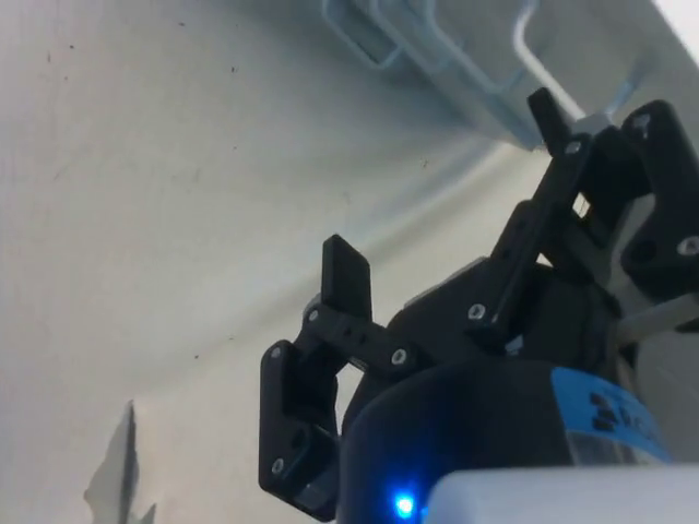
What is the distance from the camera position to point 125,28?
0.479 meters

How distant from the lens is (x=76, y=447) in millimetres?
599

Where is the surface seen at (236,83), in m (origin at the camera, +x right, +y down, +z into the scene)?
(-0.090, -0.148, 0.519)

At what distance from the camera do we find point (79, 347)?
1.847 feet

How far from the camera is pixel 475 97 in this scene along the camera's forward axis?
0.490 m

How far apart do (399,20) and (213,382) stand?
0.360m

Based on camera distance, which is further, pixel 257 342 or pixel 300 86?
pixel 257 342

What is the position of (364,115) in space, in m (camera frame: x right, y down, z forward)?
(0.011, -0.135, 0.562)

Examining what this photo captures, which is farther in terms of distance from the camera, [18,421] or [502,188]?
[502,188]

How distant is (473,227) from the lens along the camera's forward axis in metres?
0.644

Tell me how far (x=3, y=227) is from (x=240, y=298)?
0.194 metres

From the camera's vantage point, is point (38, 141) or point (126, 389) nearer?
point (38, 141)

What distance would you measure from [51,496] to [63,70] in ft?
1.241

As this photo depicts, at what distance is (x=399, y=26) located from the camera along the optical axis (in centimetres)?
44.6

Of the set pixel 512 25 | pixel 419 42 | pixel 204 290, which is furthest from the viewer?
pixel 204 290

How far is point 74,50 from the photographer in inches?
18.65

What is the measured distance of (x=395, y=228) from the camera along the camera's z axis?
2.022 feet

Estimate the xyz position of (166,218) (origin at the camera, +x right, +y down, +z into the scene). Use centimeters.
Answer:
(-15.1, -4.5, 54.3)

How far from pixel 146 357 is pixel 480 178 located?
34.4 cm

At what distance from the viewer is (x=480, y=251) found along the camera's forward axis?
65.8 centimetres

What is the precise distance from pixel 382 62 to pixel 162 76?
17.4 cm

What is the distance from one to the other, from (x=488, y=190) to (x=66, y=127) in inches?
14.53

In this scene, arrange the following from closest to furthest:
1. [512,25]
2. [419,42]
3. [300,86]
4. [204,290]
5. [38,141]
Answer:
1. [512,25]
2. [419,42]
3. [38,141]
4. [300,86]
5. [204,290]
